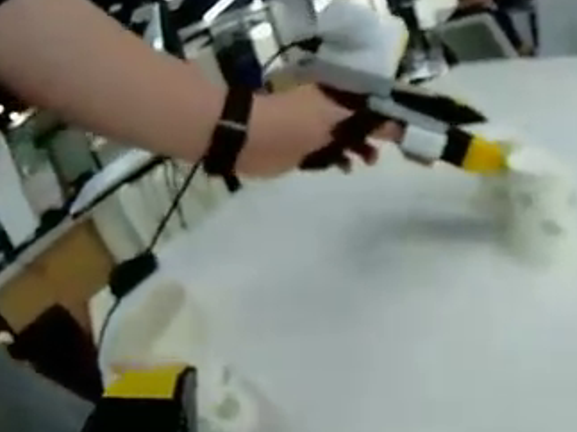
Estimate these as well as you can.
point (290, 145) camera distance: 0.29 meters
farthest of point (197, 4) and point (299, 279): Point (197, 4)
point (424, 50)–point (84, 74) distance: 5.35 meters
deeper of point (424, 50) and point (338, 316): Point (424, 50)
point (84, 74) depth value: 0.23 meters
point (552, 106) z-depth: 0.50 meters
